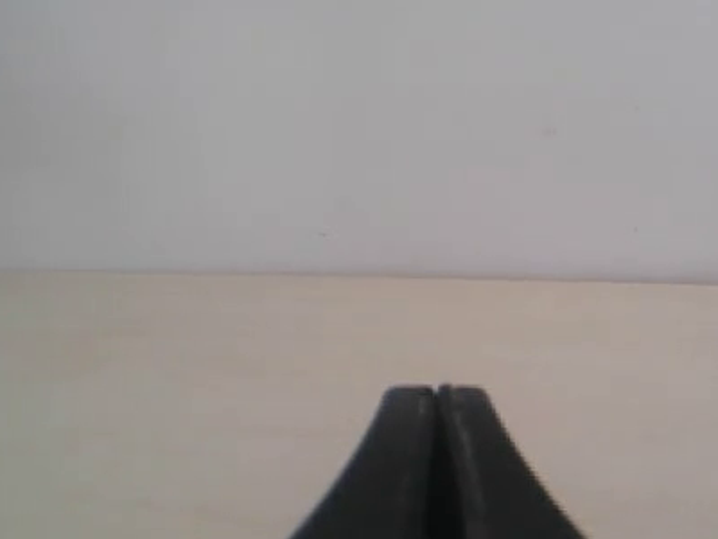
If I drew a straight line from the surface at <97, 362> to the surface at <555, 410>, how long would it be?
=> 11.6 inches
Camera distance of the surface at <555, 410>?
=> 20.6 inches
Estimate how far the surface at <187, 173> lies from the surface at <476, 117> in the physical scene.
=> 8.8 inches
the depth at the surface at <627, 444>?
=> 19.2 inches
From where this photo was taken, how far away is the surface at <97, 362>?
=> 23.5 inches
I want to know how far the surface at <187, 173> is from the camera.
=> 27.0 inches
